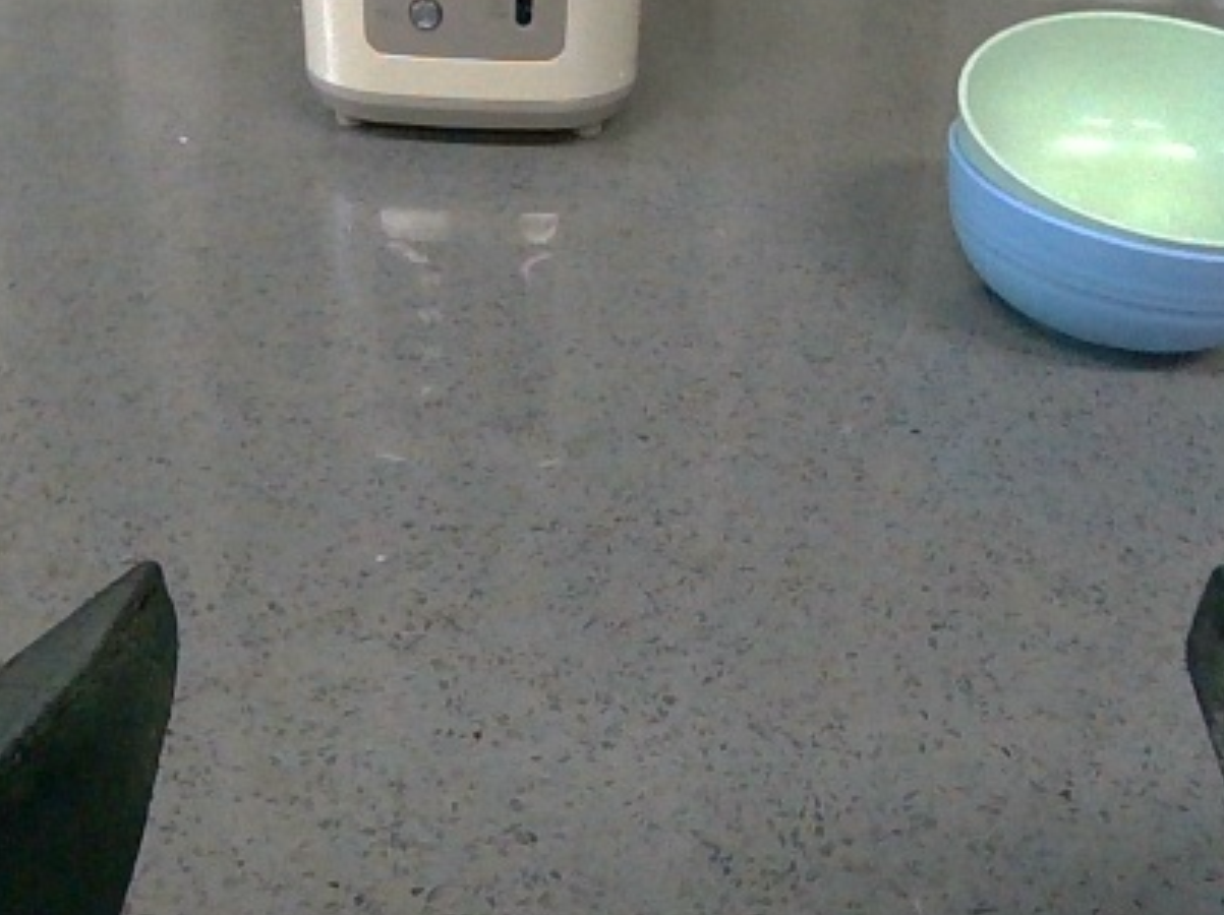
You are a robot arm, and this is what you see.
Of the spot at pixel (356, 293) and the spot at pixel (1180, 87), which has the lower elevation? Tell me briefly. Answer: The spot at pixel (356, 293) is lower.
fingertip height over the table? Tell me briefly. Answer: The drop is 14.5cm.
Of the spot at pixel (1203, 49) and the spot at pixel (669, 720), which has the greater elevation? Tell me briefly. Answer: The spot at pixel (1203, 49) is higher.
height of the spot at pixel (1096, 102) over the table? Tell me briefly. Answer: Its height is 6.1cm.
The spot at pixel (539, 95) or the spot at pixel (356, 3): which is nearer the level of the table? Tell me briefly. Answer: The spot at pixel (539, 95) is lower.
